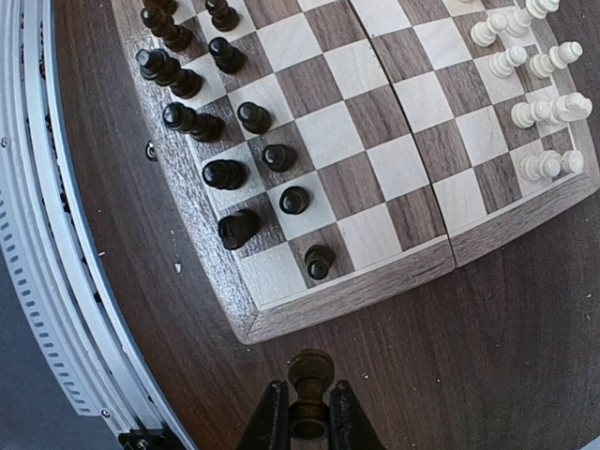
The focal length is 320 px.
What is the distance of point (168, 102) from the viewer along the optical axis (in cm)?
17.2

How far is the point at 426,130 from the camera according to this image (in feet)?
0.546

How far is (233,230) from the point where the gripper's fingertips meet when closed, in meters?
0.079

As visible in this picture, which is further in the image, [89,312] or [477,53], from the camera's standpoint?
[89,312]

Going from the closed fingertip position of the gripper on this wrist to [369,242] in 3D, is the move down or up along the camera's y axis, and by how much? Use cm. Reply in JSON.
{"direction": "up", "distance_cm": 4.4}

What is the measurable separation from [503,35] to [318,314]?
21.7cm

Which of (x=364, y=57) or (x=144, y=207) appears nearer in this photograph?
(x=364, y=57)

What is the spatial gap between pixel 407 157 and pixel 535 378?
0.239 m

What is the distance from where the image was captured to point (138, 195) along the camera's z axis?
0.670ft

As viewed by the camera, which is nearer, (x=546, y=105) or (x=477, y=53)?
(x=546, y=105)

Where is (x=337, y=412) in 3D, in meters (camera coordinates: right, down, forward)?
(0.008, 0.050, 0.073)

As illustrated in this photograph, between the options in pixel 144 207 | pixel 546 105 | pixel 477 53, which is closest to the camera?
pixel 546 105

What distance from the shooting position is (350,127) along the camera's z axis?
16.8 cm

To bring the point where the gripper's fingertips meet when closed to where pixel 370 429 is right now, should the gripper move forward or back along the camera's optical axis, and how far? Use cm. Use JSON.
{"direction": "back", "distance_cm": 2.8}

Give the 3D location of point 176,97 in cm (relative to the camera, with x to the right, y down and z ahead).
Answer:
(-7.7, -7.5, 17.0)

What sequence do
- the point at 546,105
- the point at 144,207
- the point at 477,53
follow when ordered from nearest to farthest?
the point at 546,105 < the point at 477,53 < the point at 144,207

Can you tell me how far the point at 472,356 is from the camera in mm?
211

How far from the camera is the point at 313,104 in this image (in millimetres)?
168

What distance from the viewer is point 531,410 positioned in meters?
0.218

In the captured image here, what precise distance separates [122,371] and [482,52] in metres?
0.365

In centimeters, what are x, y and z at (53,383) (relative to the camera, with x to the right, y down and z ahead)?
(-26.2, 16.9, 23.1)

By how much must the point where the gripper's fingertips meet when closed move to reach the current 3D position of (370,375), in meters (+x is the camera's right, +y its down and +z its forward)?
(0.047, 0.059, 0.123)

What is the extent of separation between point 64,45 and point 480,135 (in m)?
0.329

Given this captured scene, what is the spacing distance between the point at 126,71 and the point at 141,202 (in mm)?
99

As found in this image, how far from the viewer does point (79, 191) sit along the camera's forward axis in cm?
20.7

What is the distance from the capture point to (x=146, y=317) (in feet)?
0.713

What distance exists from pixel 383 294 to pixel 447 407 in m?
0.140
